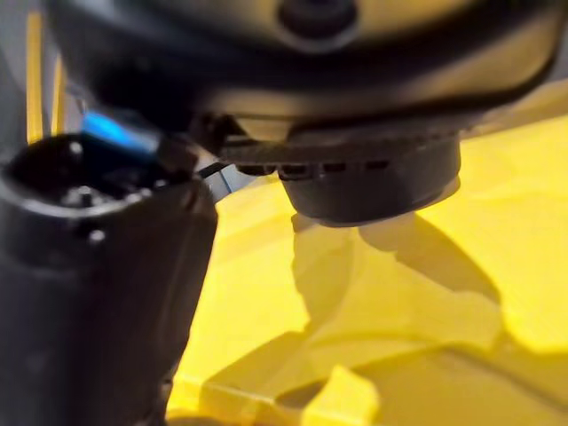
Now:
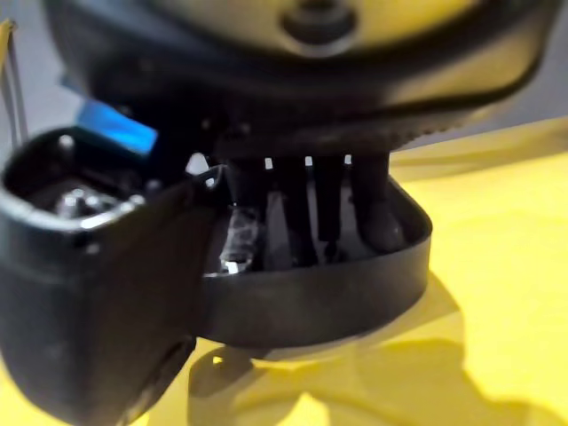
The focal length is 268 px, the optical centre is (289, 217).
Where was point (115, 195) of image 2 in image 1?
on the gripper
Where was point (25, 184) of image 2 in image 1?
on the gripper
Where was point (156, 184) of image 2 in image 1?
on the gripper
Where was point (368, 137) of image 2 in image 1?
on the gripper
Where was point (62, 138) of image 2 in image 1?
on the gripper
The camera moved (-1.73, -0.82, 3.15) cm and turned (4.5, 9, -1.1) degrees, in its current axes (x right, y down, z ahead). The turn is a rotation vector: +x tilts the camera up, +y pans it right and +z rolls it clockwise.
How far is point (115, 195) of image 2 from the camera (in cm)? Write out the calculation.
Match in image 1: it moves with the camera, so can't triangulate
Estimated depth ≈ 5.0 cm
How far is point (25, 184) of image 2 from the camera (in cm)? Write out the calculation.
Match in image 1: it moves with the camera, so can't triangulate
Estimated depth ≈ 4.5 cm
